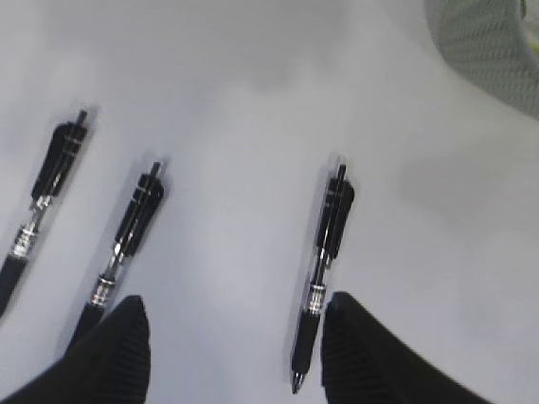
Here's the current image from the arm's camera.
Please estimate how far the black pen @ (148, 193) lies ahead of the gripper tips along its pointing axis. A rough figure will do. Tell me briefly.
Something like 144 millimetres.
how much left or right till im lined up with the black pen @ (148, 193)
A rough figure will do. Tell me briefly.
Around 45 millimetres to the left.
